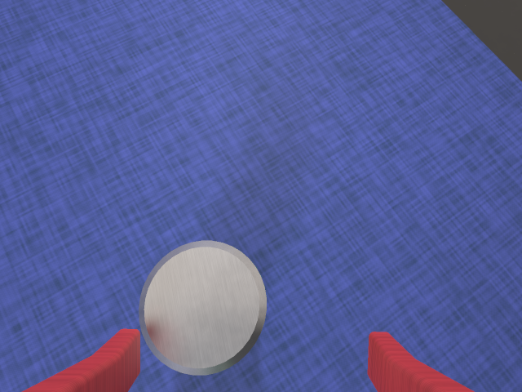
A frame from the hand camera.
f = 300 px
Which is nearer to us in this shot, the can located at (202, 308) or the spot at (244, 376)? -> Should be the can located at (202, 308).
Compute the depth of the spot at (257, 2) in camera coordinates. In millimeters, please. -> That's 368 millimeters.
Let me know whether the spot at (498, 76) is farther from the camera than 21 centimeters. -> yes
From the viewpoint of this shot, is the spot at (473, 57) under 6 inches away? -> no
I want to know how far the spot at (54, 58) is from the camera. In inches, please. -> It's 13.1 inches away.
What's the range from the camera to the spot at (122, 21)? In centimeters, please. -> The camera is 35.0 centimeters from the spot at (122, 21).
